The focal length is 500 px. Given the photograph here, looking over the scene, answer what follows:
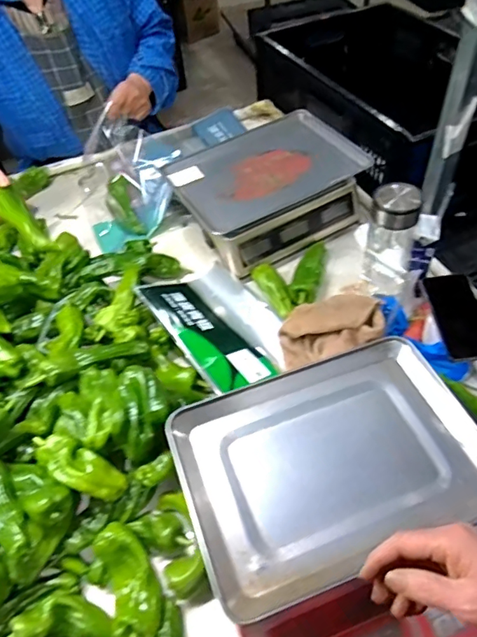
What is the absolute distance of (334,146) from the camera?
2.998 feet

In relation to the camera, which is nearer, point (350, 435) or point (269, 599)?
point (269, 599)

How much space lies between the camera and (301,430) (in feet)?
1.93

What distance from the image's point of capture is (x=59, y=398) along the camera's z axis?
675mm

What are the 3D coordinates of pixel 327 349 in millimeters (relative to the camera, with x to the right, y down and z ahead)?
(127, 44, 707)

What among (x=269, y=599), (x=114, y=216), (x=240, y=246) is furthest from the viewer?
(x=114, y=216)

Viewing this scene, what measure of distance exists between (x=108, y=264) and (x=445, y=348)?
552mm

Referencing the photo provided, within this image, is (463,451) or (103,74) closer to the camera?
(463,451)

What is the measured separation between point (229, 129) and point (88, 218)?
42.5 centimetres

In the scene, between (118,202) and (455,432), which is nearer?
(455,432)

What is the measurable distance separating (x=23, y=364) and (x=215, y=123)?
2.620 ft

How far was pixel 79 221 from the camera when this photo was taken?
1.02 metres

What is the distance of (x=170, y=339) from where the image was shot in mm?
759

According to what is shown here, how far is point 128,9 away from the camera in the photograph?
1.05 m

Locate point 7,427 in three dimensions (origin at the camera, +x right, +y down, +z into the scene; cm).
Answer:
(-28.9, 13.6, 62.3)

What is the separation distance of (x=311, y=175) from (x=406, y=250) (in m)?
0.24

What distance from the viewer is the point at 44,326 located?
78.5 centimetres

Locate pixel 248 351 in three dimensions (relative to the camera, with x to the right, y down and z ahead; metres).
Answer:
(0.016, 0.050, 0.757)

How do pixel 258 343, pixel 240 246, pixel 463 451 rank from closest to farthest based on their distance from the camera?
pixel 463 451, pixel 258 343, pixel 240 246

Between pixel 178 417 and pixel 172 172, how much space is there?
1.642ft

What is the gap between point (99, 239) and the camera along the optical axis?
1.01 meters

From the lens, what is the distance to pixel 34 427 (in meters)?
0.64

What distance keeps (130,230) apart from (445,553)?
80.3 centimetres
